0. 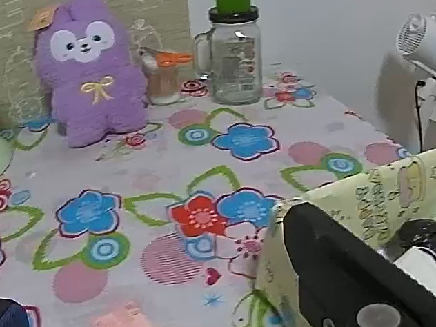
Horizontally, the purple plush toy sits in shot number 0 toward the left.
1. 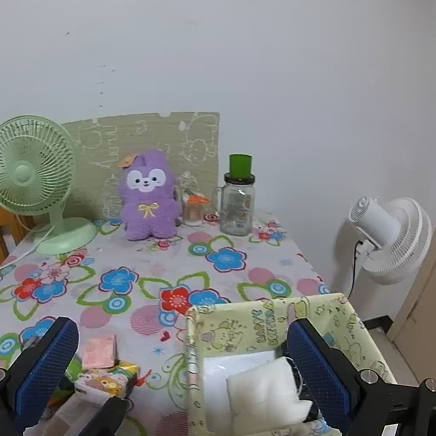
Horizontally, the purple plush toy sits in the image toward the left.
